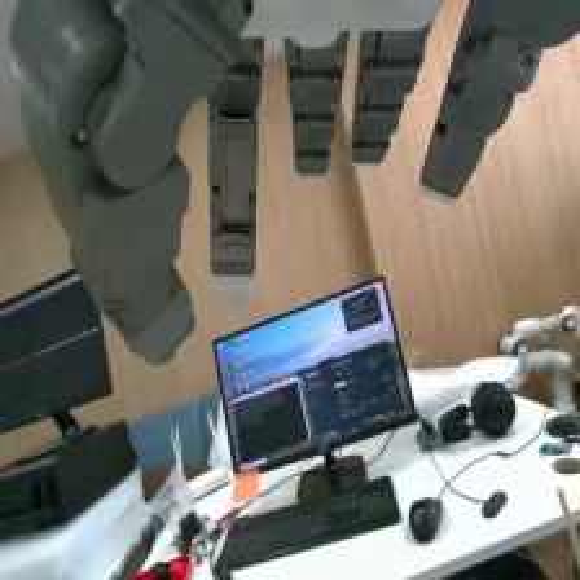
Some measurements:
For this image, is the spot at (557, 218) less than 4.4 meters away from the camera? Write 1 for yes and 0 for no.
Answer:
1
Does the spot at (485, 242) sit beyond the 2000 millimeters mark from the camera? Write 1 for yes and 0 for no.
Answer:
1
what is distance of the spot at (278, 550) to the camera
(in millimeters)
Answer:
Roughly 810 millimeters from the viewpoint.
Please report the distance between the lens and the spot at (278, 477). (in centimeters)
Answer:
Its depth is about 114.5 centimeters.
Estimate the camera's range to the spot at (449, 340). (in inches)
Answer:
It's about 101.8 inches away.
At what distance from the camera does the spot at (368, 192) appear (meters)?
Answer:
The spot at (368, 192) sits about 2.619 meters away.
